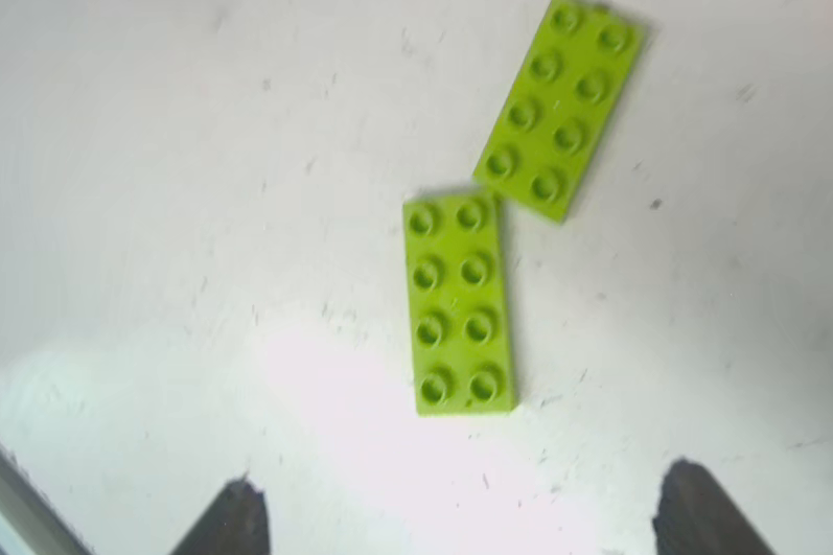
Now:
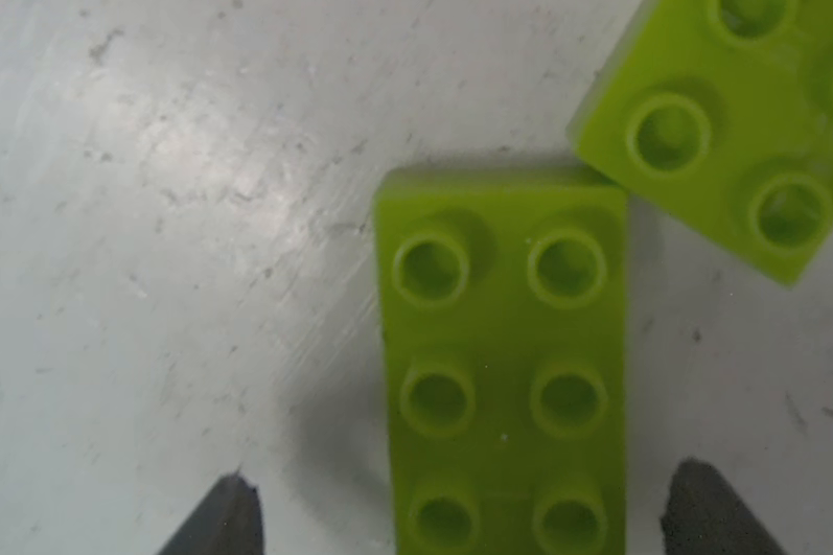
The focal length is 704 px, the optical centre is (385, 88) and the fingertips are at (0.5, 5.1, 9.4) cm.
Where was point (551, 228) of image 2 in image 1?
[460, 204]
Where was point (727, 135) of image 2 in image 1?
[520, 161]
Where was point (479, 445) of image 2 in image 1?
[440, 296]
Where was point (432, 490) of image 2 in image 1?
[422, 319]
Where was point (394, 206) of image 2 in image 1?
[407, 204]
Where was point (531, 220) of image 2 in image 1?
[454, 203]
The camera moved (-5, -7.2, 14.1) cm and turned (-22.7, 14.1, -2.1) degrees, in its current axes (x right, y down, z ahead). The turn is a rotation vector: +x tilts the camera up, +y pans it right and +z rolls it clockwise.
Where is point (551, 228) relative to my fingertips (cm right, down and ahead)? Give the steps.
Same point in image 1: (460, 204)
Lens distortion: small
Without the rotation = (460, 204) rotated by (22.7, -14.1, 2.1) degrees = (284, -81)
Shift in y = -81 - 228 = -309 px
Pixels from centre = -81 - 88 = -169 px
Depth = (focal length × move down - pixels from centre × move ahead) / shift = (704 × (-7.2) - (-169) × 14.1) / (-309) = (-5068.8 - (-2382.9)) / (-309) = -2685.9 / (-309) = 8.7 cm
Right of the camera = (x - centre x) × depth / focal length = (551 - 385) × 8.7 / 704 = 2.1 cm
Down from the camera = (y - centre y) × depth / focal length = (228 - 88) × 8.7 / 704 = 1.7 cm
From the fingertips = (right, down, depth) - fingertips = (2.1, 1.7, 8.7) - (0.5, 5.1, 9.4) = (1.6, -3.4, -0.7) cm
Is that point where the fingertips would close? no
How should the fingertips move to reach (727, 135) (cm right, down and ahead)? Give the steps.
Same point in image 1: (520, 161)
Lens distortion: small
Without the rotation = (520, 161) rotated by (22.7, -14.1, 2.1) degrees = (347, -123)
Shift in x = 347 - 727 = -380 px
Pixels from centre = 347 - 385 = -38 px
Depth = (focal length × move right - pixels from centre × move ahead) / shift = (704 × (-5) - (-38) × 14.1) / (-380) = (-3520 - (-535.8)) / (-380) = -2984.2 / (-380) = 7.9 cm
Right of the camera = (x - centre x) × depth / focal length = (727 - 385) × 7.9 / 704 = 3.8 cm
Down from the camera = (y - centre y) × depth / focal length = (135 - 88) × 7.9 / 704 = 0.5 cm
From the fingertips = (right, down, depth) - fingertips = (3.8, 0.5, 7.9) - (0.5, 5.1, 9.4) = (3.3, -4.6, -1.5) cm
Is that point where the fingertips would close? no
